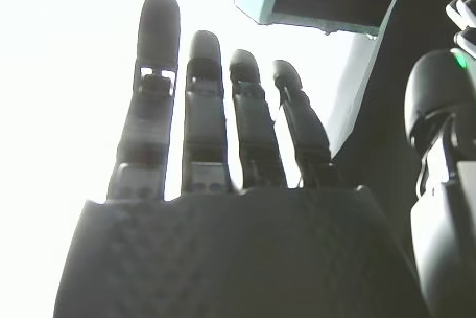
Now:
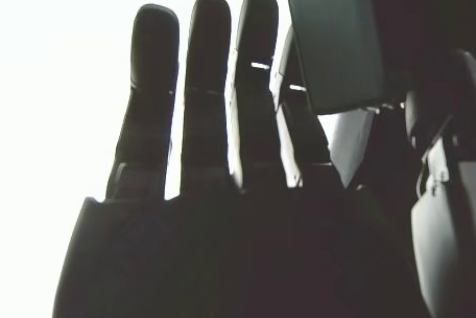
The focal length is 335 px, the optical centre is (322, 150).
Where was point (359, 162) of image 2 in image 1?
[349, 133]
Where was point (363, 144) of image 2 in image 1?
[353, 116]
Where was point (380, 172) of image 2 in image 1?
[366, 143]
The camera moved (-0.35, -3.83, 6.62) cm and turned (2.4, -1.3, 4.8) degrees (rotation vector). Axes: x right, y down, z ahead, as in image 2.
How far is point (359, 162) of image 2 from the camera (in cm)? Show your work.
Match in image 1: (349, 133)
Lens distortion: small
Without the rotation = (349, 133) rotated by (-2.4, 1.3, -4.8) degrees = (356, 144)
Disparity in y = 144 - 162 = -18 px
Pixels from centre = 144 - 150 = -6 px
Depth = (focal length · move down - pixels from centre · move ahead) / disparity = (335 · (-3.83) - (-6) · 6.62) / (-18) = (-1283.05 - (-39.72)) / (-18) = -1243.33 / (-18) = 69.1 cm
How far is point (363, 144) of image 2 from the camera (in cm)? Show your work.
Match in image 1: (353, 116)
Lens distortion: small
Without the rotation = (353, 116) rotated by (-2.4, 1.3, -4.8) degrees = (358, 127)
Disparity in y = 127 - 144 = -17 px
Pixels from centre = 127 - 150 = -23 px
Depth = (focal length · move down - pixels from centre · move ahead) / disparity = (335 · (-3.83) - (-23) · 6.62) / (-17) = (-1283.05 - (-152.26)) / (-17) = -1130.79 / (-17) = 66.5 cm
